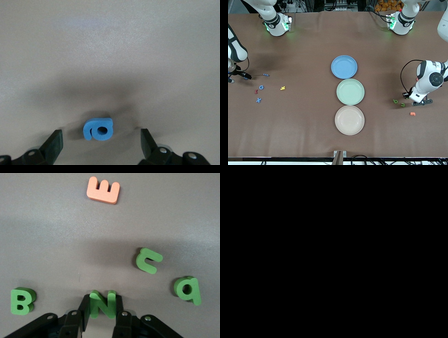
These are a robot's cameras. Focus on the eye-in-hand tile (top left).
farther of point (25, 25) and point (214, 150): point (214, 150)
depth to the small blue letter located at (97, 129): 15.3 centimeters
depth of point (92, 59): 14.3 centimeters
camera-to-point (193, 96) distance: 15.2 centimeters
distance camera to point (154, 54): 14.4 centimeters
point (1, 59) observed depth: 14.1 centimeters
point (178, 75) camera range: 14.8 centimeters
